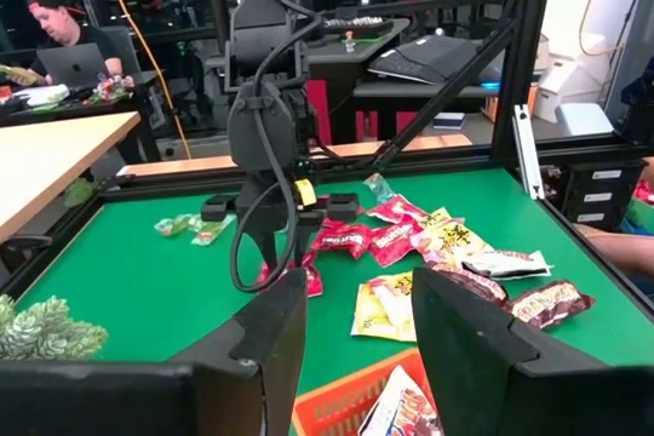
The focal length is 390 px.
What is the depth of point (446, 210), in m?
0.581
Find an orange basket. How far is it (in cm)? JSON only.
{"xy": [330, 412], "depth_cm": 29.0}
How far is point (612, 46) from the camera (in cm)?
265.3
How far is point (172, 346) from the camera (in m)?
0.414
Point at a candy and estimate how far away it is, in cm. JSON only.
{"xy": [554, 302], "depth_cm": 37.6}
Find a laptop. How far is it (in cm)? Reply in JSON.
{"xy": [74, 64], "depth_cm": 205.8}
